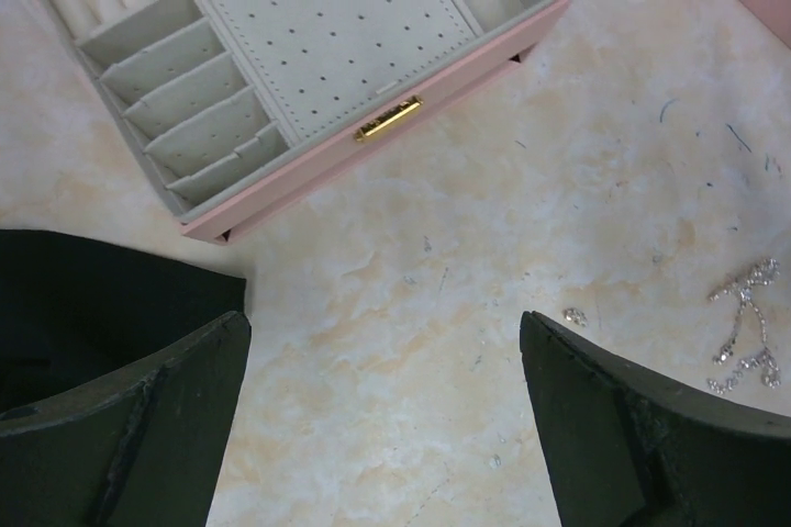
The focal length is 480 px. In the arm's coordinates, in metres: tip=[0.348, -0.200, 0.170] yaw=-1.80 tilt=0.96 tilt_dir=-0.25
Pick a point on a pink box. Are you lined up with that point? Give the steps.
Pink box: at (271, 189)
Where the gripper would land if it went straight down: (372, 316)
Offset right in the picture ≈ -0.052 m
Offset up in the picture ≈ 0.064 m
Picture right, in the arm's axes = (cos(yaw), sin(yaw)) = (cos(-1.80), sin(-1.80)) = (-0.227, -0.974)
Picture up, in the arm's axes = (-sin(yaw), cos(yaw)) = (0.974, -0.227)
Move = offset right × picture right + offset up × picture up = -0.052 × (-0.227, -0.974) + 0.064 × (0.974, -0.227) = (0.074, 0.036) m
Target = tip + move = (0.348, -0.200) + (0.074, 0.036) = (0.422, -0.164) m
Length of the move = √(0.074² + 0.036²) = 0.082 m
Lined up (within 0.02 m)? 0.082 ≥ 0.02, so no
